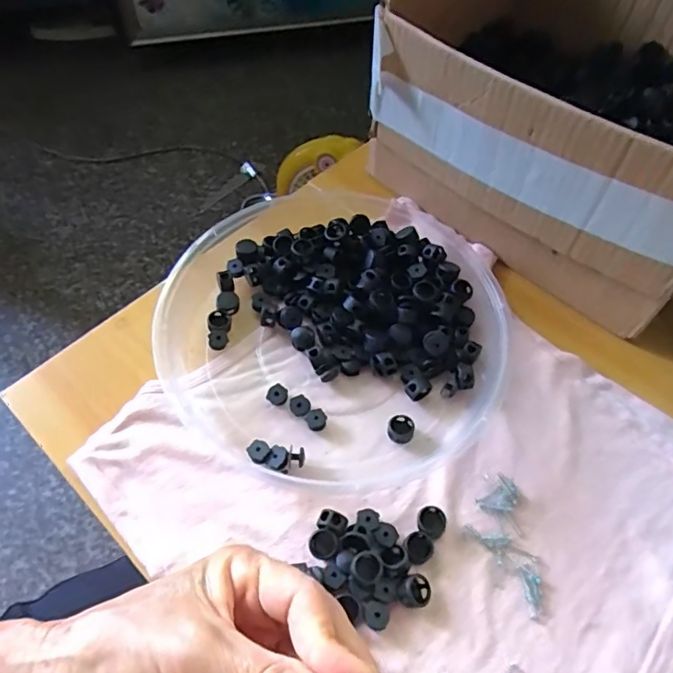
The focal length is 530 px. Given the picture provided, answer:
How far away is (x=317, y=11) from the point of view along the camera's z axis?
4.447ft

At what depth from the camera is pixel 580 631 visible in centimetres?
29.6

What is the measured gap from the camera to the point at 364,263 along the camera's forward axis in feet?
1.297

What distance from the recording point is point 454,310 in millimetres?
381

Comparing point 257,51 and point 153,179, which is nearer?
point 153,179

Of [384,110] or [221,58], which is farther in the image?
[221,58]

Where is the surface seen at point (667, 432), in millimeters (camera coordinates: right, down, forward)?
(222, 65, 359)

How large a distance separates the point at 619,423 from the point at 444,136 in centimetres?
23.8

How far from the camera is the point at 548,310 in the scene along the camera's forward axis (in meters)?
0.428

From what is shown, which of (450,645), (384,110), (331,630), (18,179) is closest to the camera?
(331,630)

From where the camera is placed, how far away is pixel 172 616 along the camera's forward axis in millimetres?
206

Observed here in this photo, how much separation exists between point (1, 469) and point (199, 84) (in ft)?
3.291

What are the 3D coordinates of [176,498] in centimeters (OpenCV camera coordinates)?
(-9.7, 9.9, 32.4)

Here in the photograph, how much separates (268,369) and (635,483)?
0.252 meters

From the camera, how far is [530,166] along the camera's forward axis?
0.350m

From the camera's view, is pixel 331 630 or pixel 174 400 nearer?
pixel 331 630

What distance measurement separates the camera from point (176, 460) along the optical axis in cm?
33.7

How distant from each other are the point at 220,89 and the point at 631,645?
142.9 centimetres

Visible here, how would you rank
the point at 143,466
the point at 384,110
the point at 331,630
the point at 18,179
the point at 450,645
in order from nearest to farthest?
the point at 331,630
the point at 450,645
the point at 143,466
the point at 384,110
the point at 18,179

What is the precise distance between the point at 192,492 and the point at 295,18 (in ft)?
4.501

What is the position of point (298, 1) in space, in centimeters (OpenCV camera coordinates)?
(-9.5, -83.5, 133.0)

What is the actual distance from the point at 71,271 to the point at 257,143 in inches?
20.36

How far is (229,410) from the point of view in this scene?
1.193 feet
